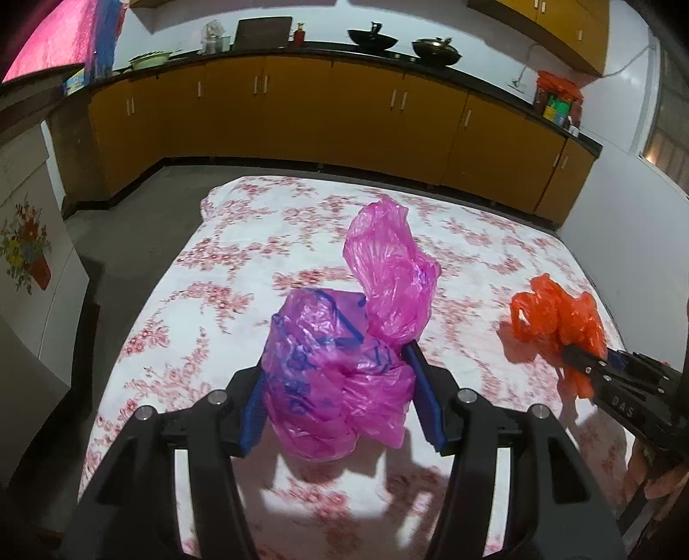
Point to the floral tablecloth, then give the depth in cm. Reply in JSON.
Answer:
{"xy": [240, 267], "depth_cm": 20.8}

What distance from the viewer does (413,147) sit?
1350 mm

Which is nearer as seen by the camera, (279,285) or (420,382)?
(420,382)

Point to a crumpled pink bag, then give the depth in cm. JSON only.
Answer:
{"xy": [344, 345], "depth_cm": 9.0}

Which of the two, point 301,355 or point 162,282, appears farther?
point 162,282

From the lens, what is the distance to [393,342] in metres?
0.107

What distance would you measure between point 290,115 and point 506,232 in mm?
1364

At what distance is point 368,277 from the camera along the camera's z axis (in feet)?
0.395

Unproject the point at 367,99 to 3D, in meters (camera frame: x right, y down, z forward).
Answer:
(0.129, -0.970, 1.169)

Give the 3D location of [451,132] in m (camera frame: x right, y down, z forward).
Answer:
(0.620, -0.853, 1.247)

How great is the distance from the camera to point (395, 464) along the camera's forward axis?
119mm

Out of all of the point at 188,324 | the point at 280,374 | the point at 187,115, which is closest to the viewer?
the point at 280,374

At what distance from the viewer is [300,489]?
0.341 feet

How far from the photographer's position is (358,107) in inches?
47.31

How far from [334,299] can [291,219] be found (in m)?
0.189

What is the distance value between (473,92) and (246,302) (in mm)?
1576

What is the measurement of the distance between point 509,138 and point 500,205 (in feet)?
1.722

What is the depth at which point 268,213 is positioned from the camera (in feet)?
0.882

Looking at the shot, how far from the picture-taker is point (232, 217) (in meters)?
0.256
